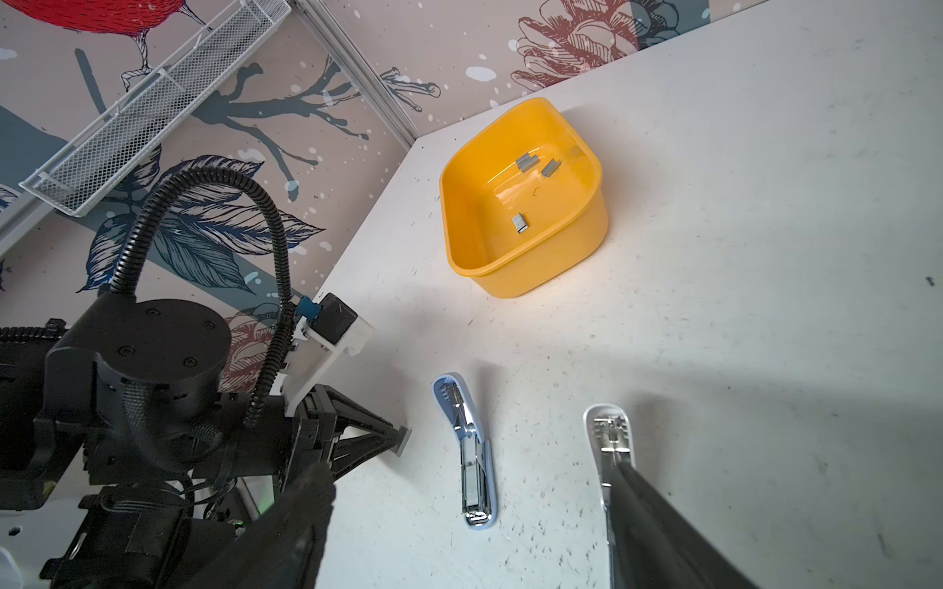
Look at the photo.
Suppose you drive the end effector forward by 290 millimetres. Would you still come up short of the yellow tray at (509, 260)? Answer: nope
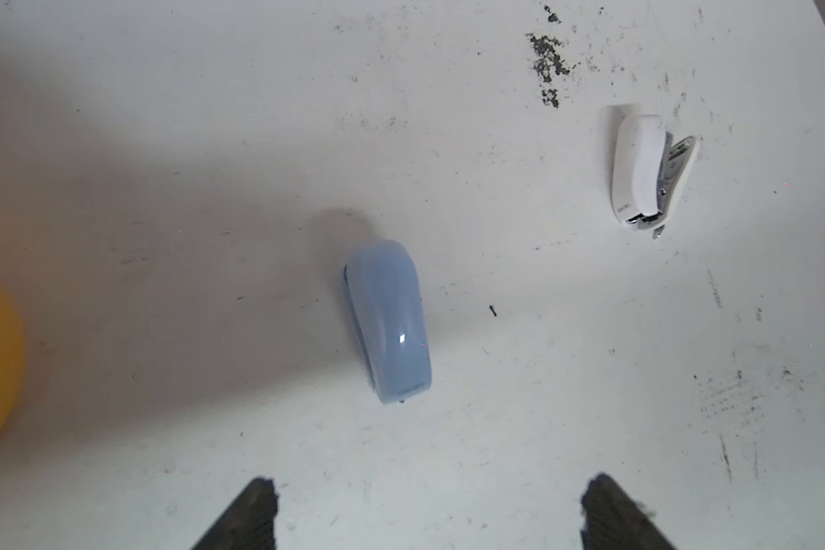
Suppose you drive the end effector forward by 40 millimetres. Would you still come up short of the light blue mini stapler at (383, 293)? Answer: yep
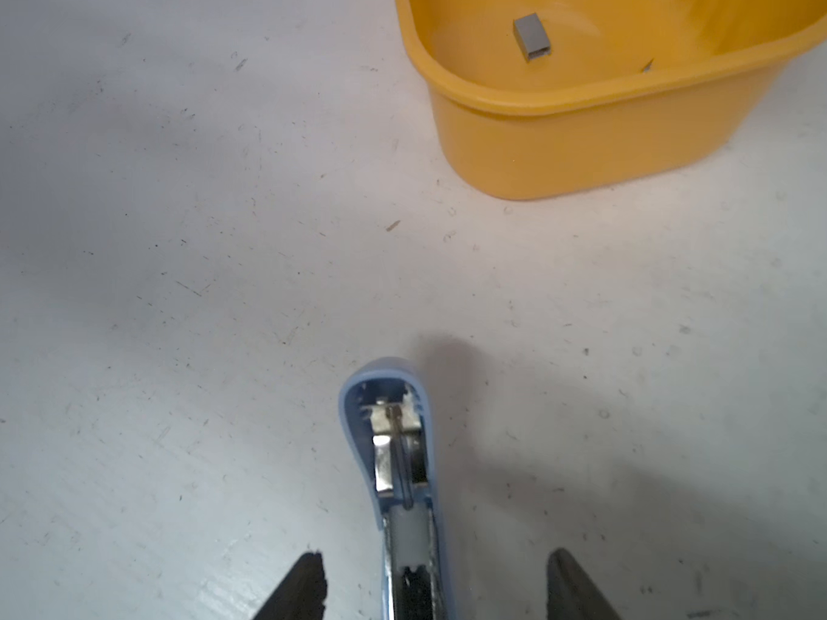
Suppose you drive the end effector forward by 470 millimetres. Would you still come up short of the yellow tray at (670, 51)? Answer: nope
